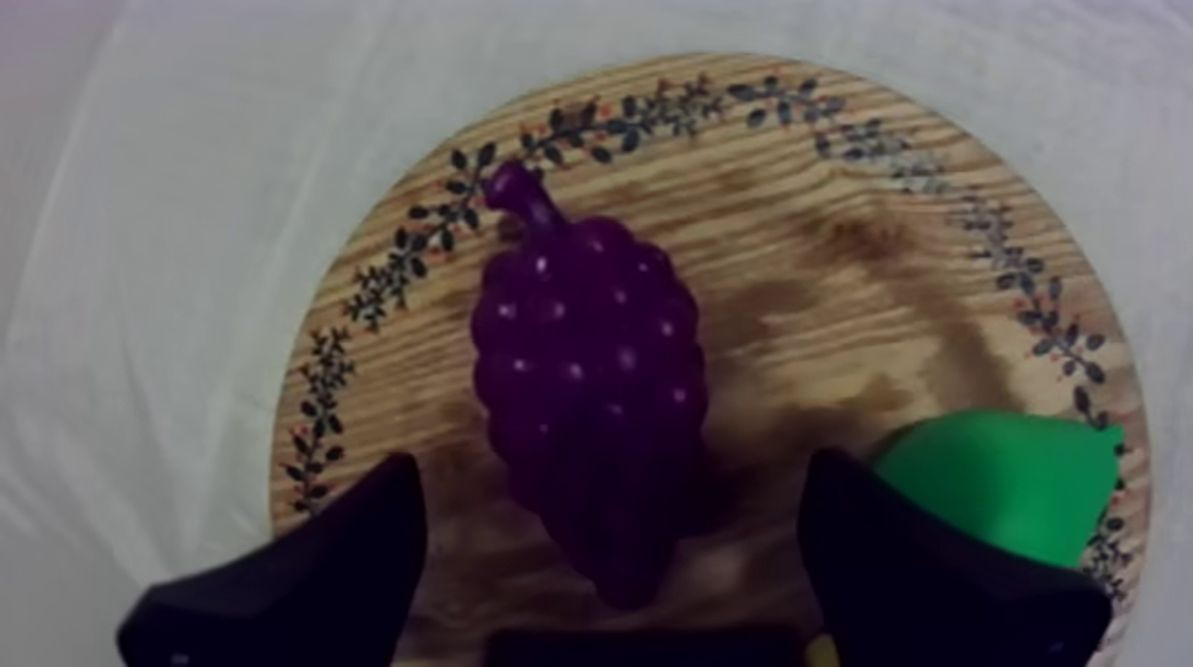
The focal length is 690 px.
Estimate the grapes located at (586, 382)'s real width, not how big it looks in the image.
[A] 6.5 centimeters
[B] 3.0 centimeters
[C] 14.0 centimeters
A
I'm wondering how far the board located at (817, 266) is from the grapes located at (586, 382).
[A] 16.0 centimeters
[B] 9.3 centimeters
B
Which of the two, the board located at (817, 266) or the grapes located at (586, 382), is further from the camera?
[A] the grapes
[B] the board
B
